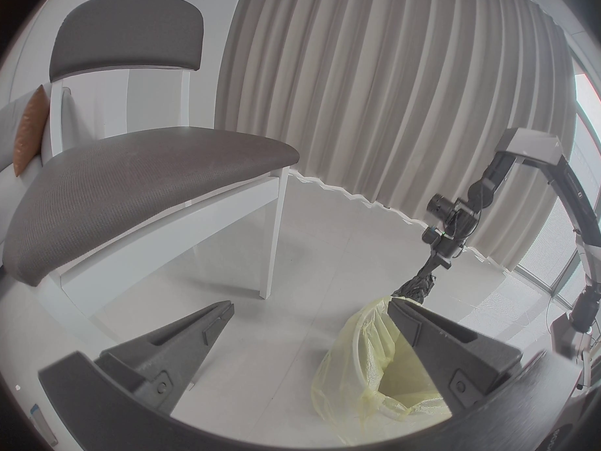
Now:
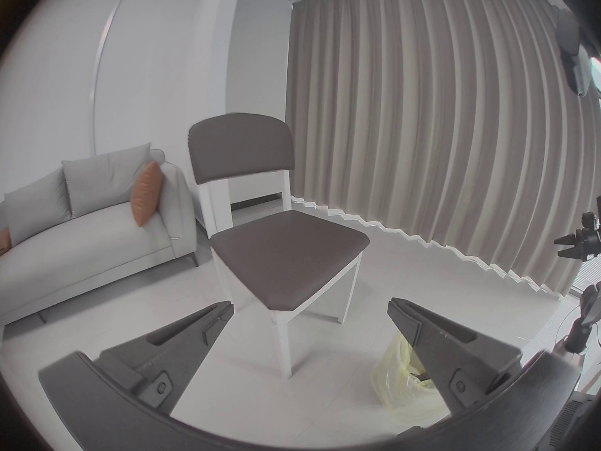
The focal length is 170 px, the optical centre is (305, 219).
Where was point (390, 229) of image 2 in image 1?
[330, 186]
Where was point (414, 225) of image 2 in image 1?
[357, 184]
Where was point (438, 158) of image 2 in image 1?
[393, 111]
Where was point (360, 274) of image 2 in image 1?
[291, 236]
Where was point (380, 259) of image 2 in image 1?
[317, 217]
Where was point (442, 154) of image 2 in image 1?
[397, 108]
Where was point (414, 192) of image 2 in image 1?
[361, 146]
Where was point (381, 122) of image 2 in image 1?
[333, 62]
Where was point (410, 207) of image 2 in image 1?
[355, 163]
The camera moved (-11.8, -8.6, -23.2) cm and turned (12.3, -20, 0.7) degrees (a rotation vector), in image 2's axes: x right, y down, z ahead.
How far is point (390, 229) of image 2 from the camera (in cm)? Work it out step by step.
Match in image 1: (330, 186)
Lens distortion: small
With the camera's turn undone = (330, 186) rotated by (-12.3, 20, -0.7) degrees = (396, 221)
Parallax in y = 221 - 229 = -8 px, too small to triangulate
Estimated depth ~ 155.0 cm
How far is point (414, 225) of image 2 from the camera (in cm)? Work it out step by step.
Match in image 1: (357, 184)
Lens distortion: too large to triangulate
Estimated depth ~ 136.5 cm
